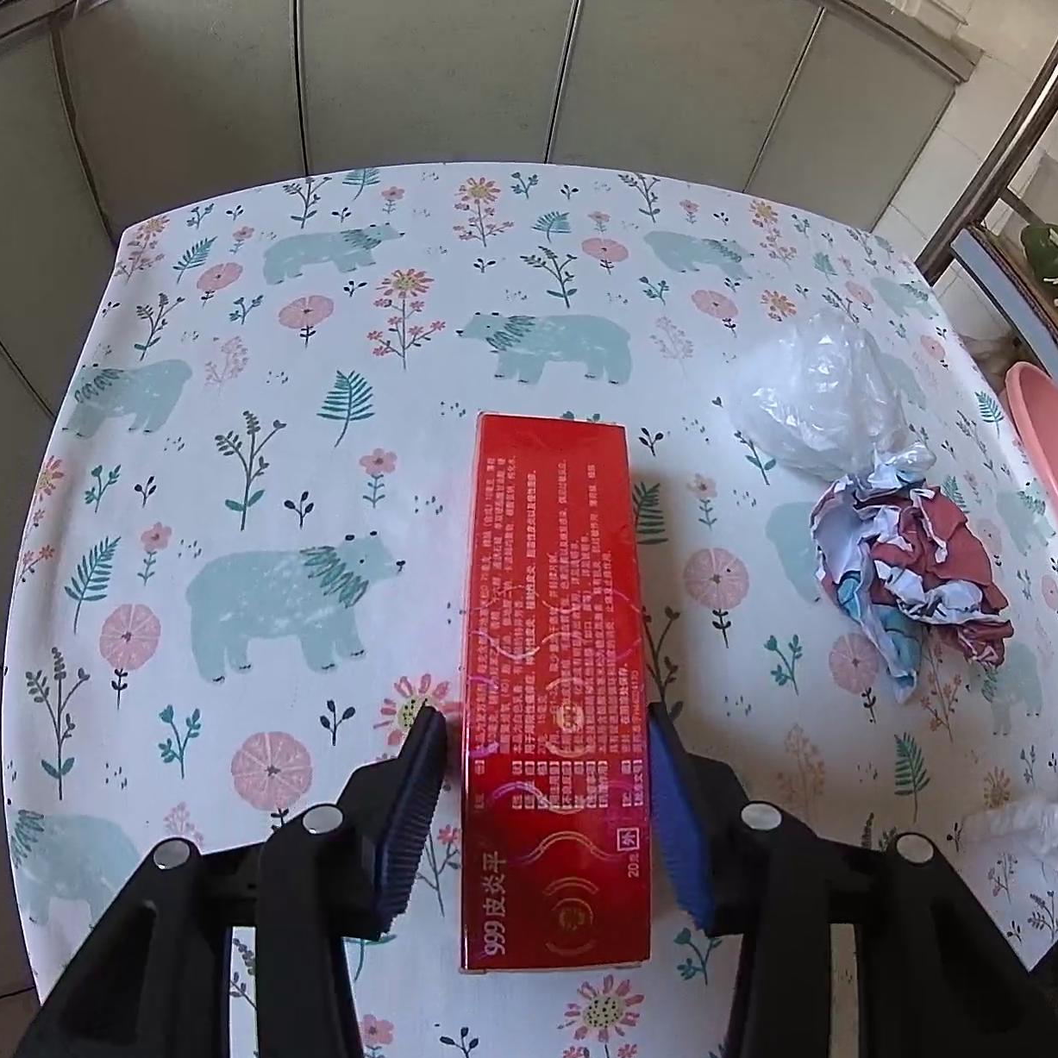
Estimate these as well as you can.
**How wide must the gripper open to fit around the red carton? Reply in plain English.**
I'd put it at 3.9 cm.

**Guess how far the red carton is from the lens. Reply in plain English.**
Roughly 10.4 cm.

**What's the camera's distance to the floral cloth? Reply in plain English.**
The floral cloth sits about 16.5 cm away.

